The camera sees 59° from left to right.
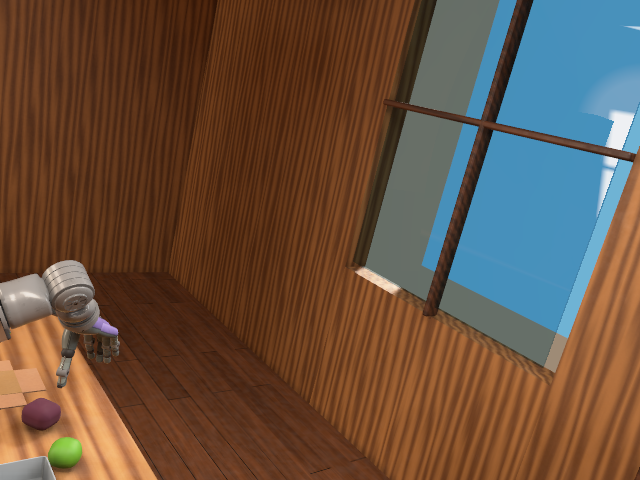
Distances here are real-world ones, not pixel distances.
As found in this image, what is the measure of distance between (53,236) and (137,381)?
5.295 ft

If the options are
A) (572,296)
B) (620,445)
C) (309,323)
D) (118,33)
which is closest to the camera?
(620,445)

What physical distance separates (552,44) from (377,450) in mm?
2167

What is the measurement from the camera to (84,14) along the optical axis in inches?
148.82

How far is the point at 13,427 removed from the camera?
3.829 ft

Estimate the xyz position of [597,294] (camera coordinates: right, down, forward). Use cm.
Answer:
(99.8, 19.6, 205.2)

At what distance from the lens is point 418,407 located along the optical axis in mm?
2671

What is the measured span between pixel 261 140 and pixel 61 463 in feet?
9.541

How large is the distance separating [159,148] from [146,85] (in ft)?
1.575

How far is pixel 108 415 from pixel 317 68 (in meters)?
2.527

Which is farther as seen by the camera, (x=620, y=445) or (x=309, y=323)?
(x=309, y=323)

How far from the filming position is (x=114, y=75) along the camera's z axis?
13.192ft

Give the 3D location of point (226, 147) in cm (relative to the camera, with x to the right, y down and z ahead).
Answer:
(-67.4, -66.7, 411.6)

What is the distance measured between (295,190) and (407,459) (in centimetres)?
163.9

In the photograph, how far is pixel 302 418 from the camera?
3.132 metres

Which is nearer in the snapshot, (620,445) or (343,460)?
(620,445)

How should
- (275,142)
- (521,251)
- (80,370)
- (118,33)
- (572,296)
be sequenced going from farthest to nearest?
(118,33) > (275,142) > (521,251) > (572,296) > (80,370)

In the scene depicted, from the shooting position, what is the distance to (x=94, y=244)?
434.1 centimetres

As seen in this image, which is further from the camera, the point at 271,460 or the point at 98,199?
the point at 98,199

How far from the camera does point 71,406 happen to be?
1279 mm

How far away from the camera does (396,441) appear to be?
2770 mm

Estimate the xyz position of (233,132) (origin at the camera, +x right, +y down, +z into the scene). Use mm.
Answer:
(-613, -762, 4047)

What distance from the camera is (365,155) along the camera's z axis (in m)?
3.001
